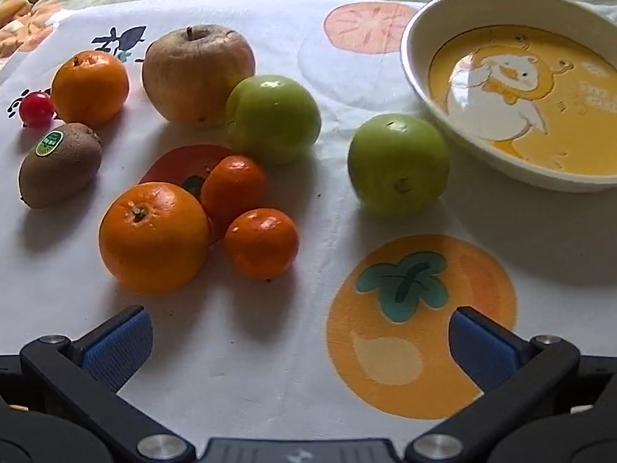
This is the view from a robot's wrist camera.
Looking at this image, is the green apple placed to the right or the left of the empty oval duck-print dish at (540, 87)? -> Left
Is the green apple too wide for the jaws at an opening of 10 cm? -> No
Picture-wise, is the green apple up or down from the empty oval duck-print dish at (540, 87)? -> Down
